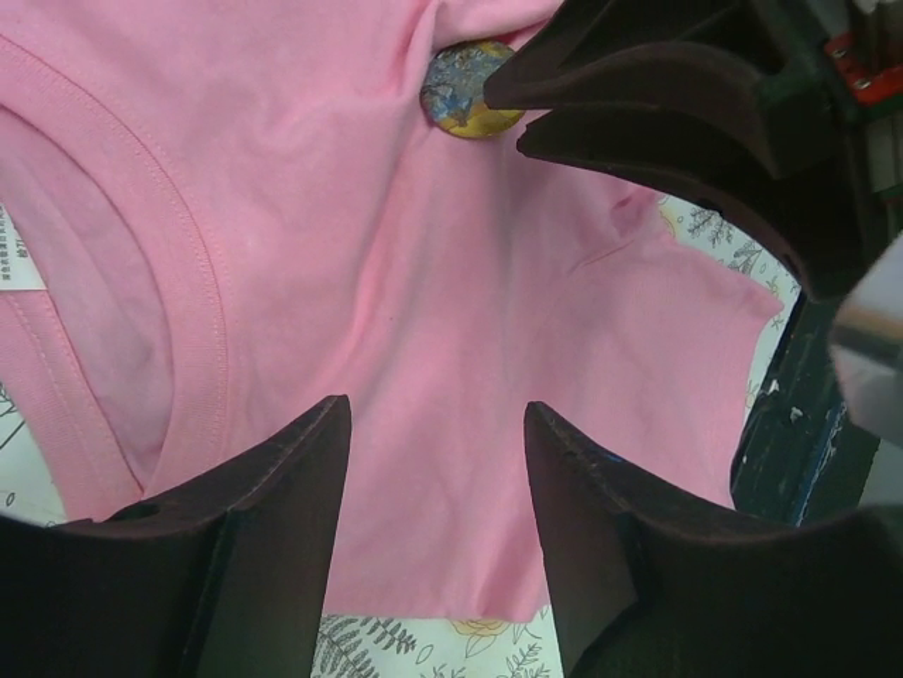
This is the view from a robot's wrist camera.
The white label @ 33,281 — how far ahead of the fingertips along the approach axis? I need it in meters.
0.035 m.
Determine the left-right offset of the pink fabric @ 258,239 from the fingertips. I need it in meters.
Left 0.062 m.
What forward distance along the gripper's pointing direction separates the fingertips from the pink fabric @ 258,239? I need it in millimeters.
67 mm.
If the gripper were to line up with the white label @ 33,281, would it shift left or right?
Left.
